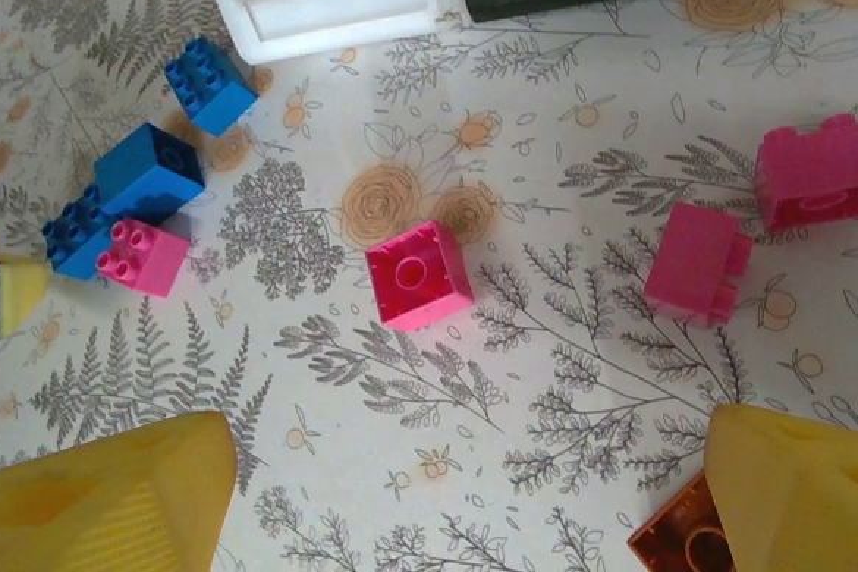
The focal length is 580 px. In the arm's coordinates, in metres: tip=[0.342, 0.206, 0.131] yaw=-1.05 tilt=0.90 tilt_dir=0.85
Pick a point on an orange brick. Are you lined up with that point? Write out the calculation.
Orange brick: pixel (679, 544)
Where the gripper would land if it went straight down: (599, 447)
Offset right in the picture ≈ 0.023 m
Offset up in the picture ≈ -0.027 m
Picture right, in the arm's axes = (cos(yaw), sin(yaw)) = (cos(-1.05), sin(-1.05)) = (0.498, -0.867)
Picture up, in the arm's axes = (-sin(yaw), cos(yaw)) = (0.867, 0.498)
Move = offset right × picture right + offset up × picture up = 0.023 × (0.498, -0.867) + (-0.027) × (0.867, 0.498) = (-0.012, -0.033) m
Goal = tip + move = (0.342, 0.206) + (-0.012, -0.033) = (0.330, 0.173) m
Distance to move = √((-0.012)² + (-0.033)²) = 0.035 m
Lined up (within 0.02 m)? 0.035 ≥ 0.02, so no
